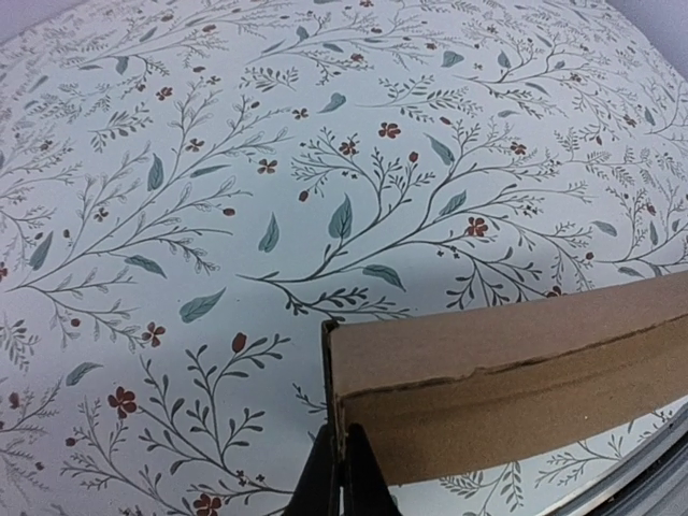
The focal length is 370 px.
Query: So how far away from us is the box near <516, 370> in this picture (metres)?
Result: 0.086 metres.
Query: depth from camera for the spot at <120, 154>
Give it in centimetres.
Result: 24.9 centimetres.
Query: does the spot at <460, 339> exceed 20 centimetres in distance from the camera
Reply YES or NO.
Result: NO.
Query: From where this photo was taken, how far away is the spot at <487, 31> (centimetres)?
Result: 33.0 centimetres.
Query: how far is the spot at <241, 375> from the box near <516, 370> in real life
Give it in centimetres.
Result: 14.8 centimetres.
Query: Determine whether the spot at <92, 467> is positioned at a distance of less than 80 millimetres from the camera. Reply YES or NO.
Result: NO.
